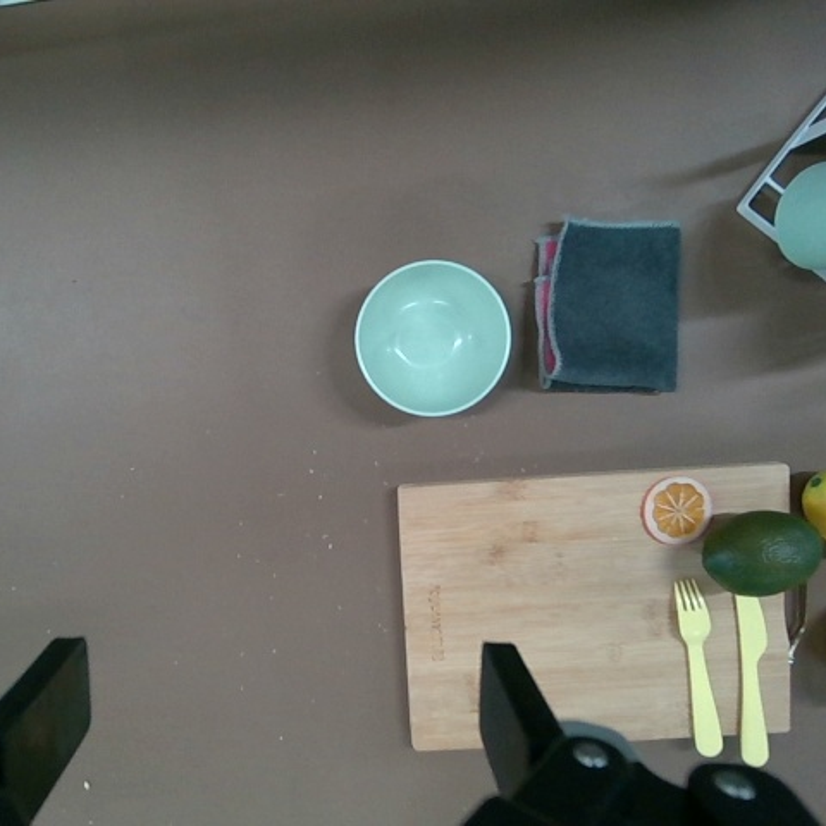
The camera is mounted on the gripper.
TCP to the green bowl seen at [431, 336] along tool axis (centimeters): 40
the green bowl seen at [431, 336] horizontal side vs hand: right
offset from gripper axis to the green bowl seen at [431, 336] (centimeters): right by 9 and up by 8
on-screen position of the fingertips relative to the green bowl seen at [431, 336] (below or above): below
